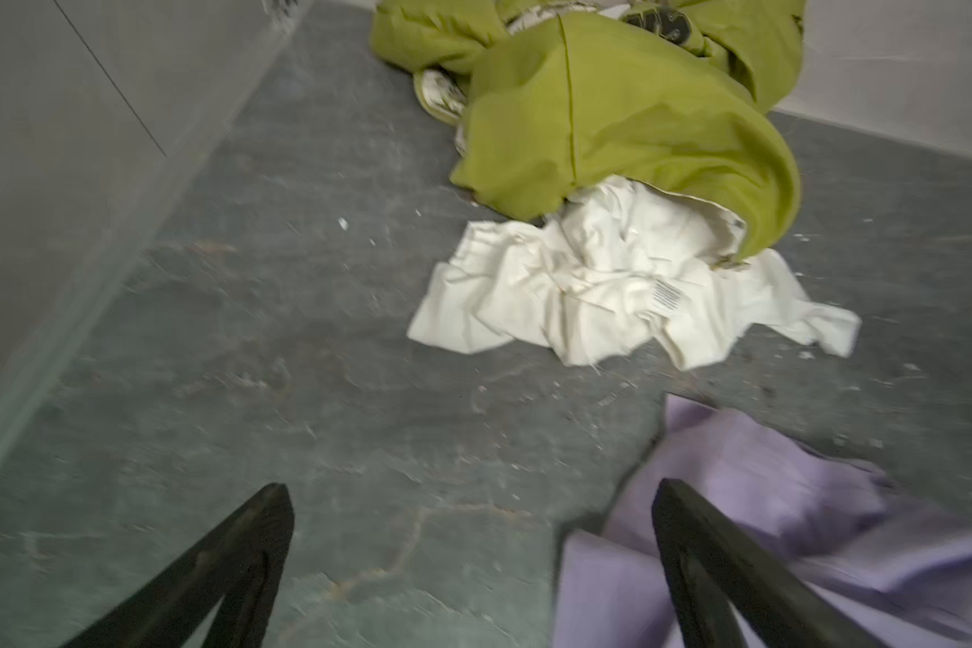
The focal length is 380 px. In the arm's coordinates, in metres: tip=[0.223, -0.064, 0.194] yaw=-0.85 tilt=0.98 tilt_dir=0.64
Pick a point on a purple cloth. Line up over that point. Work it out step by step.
Purple cloth: at (915, 572)
Going straight down, the gripper lands at: (439, 520)
Offset right in the picture ≈ 0.231 m
Offset up in the picture ≈ -0.023 m
Picture right, in the arm's axes = (cos(yaw), sin(yaw)) = (cos(-0.85), sin(-0.85)) = (0.660, -0.751)
Picture up, in the arm's axes = (-sin(yaw), cos(yaw)) = (0.751, 0.660)
Move = offset right × picture right + offset up × picture up = 0.231 × (0.660, -0.751) + (-0.023) × (0.751, 0.660) = (0.135, -0.189) m
New position = tip + move = (0.223, -0.064) + (0.135, -0.189) = (0.358, -0.253) m
Distance to move = √(0.135² + (-0.189)²) = 0.232 m
Lined up already (within 0.02 m)? 0.232 ≥ 0.02, so no
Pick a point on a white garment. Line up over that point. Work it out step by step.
White garment: at (603, 281)
Going straight down, the gripper lands at: (439, 520)
Offset right in the picture ≈ 0.125 m
Offset up in the picture ≈ 0.158 m
Picture right, in the arm's axes = (cos(yaw), sin(yaw)) = (cos(-0.85), sin(-0.85)) = (0.660, -0.751)
Picture up, in the arm's axes = (-sin(yaw), cos(yaw)) = (0.751, 0.660)
Move = offset right × picture right + offset up × picture up = 0.125 × (0.660, -0.751) + 0.158 × (0.751, 0.660) = (0.201, 0.010) m
New position = tip + move = (0.223, -0.064) + (0.201, 0.010) = (0.424, -0.054) m
Distance to move = √(0.201² + 0.010²) = 0.201 m
Lined up already (within 0.02 m)? 0.201 ≥ 0.02, so no
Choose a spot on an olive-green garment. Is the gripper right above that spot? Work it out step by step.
Olive-green garment: at (592, 100)
Going straight down, the gripper lands at: (439, 520)
Offset right in the picture ≈ 0.092 m
Offset up in the picture ≈ 0.238 m
Picture right, in the arm's axes = (cos(yaw), sin(yaw)) = (cos(-0.85), sin(-0.85)) = (0.660, -0.751)
Picture up, in the arm's axes = (-sin(yaw), cos(yaw)) = (0.751, 0.660)
Move = offset right × picture right + offset up × picture up = 0.092 × (0.660, -0.751) + 0.238 × (0.751, 0.660) = (0.239, 0.088) m
New position = tip + move = (0.223, -0.064) + (0.239, 0.088) = (0.462, 0.024) m
Distance to move = √(0.239² + 0.088²) = 0.255 m
Lined up (within 0.02 m)? 0.255 ≥ 0.02, so no
